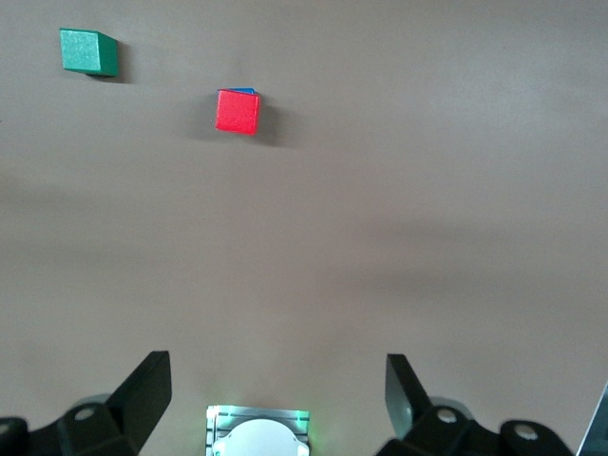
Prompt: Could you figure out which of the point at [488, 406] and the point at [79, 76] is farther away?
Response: the point at [488, 406]

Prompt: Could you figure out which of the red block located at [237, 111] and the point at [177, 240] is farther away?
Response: the point at [177, 240]

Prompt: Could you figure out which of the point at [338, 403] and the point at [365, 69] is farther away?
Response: the point at [338, 403]

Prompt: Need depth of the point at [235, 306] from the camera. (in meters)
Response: 0.638 m

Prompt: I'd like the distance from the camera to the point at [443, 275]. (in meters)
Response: 0.639 m

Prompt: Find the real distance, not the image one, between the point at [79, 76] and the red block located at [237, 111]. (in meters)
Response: 0.257 m

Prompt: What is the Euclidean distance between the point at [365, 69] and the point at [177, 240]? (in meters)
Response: 0.397 m

